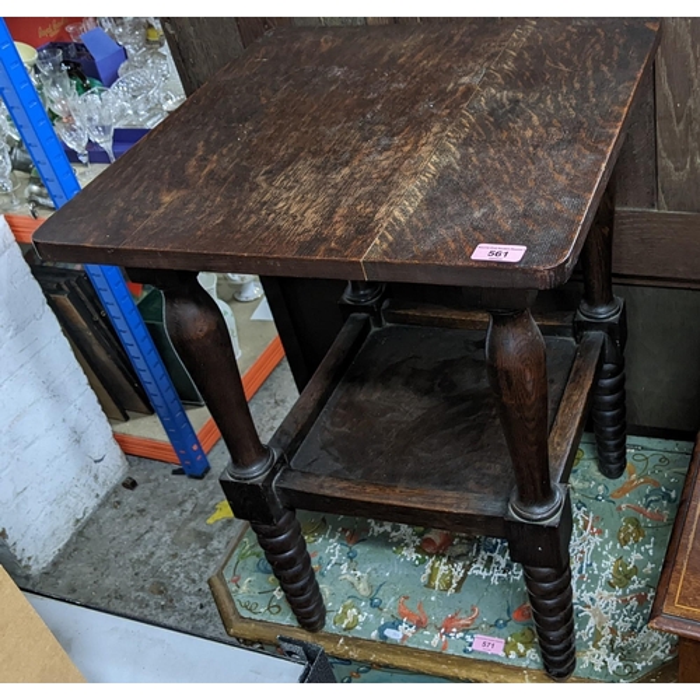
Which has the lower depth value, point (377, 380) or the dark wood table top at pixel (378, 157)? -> the dark wood table top at pixel (378, 157)
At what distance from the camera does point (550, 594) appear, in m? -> 1.58 m
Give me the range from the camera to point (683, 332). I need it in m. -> 1.79 m
